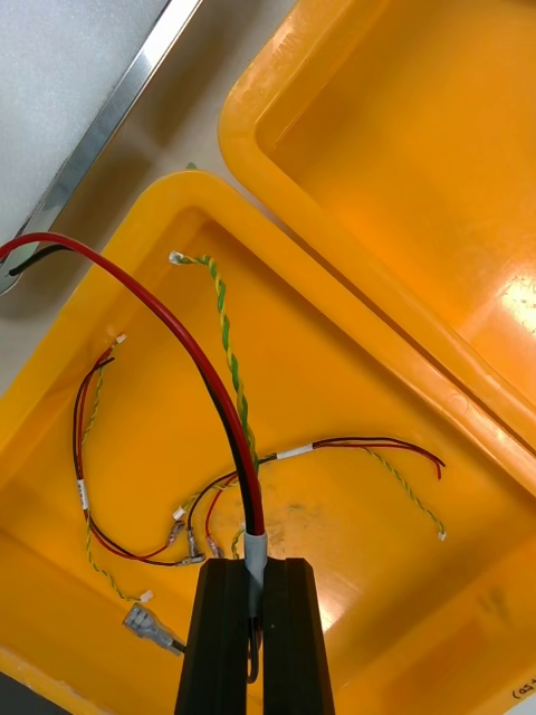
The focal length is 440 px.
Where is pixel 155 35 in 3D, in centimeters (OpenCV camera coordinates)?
(-4.6, -14.5, 19.7)

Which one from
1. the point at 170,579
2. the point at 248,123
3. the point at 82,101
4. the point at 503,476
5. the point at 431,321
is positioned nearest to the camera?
the point at 248,123

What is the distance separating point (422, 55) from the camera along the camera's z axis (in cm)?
22.2

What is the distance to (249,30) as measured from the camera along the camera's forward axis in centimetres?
22.4

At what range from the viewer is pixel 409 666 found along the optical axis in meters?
0.318

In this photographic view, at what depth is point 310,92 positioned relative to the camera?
0.225 meters

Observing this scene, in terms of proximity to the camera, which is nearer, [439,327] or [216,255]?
[439,327]

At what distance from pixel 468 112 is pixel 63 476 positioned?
0.329m

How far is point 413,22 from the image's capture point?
21.8 cm

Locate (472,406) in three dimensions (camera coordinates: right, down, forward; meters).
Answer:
(0.102, 0.023, 0.208)

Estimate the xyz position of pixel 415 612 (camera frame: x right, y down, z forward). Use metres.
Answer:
(0.117, 0.189, 0.323)

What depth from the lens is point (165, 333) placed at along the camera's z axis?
0.879 ft

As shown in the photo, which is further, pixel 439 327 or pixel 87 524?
pixel 87 524

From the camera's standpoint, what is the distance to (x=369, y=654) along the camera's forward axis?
0.335 metres

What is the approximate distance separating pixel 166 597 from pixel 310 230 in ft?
0.930

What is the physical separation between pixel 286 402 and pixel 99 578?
194 mm

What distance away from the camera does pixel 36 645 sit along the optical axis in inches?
10.81

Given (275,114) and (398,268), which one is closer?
(275,114)

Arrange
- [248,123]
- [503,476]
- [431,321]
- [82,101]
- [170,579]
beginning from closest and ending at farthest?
[248,123]
[431,321]
[82,101]
[503,476]
[170,579]

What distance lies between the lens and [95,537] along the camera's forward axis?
31.1 cm

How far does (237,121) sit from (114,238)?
71 millimetres

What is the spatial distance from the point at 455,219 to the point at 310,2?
133 mm

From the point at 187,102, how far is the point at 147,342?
0.136 metres
